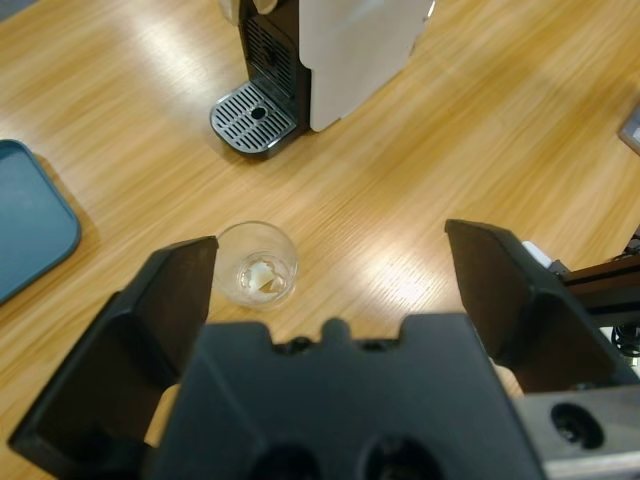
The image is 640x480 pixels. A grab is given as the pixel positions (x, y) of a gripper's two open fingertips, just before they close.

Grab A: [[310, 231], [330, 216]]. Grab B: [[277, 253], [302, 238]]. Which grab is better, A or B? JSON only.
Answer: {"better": "B", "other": "misses"}

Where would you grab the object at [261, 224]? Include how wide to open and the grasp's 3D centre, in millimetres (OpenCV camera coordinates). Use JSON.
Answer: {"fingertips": [[276, 247], [296, 233]], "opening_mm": 27, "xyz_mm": [-45, -21, 330]}

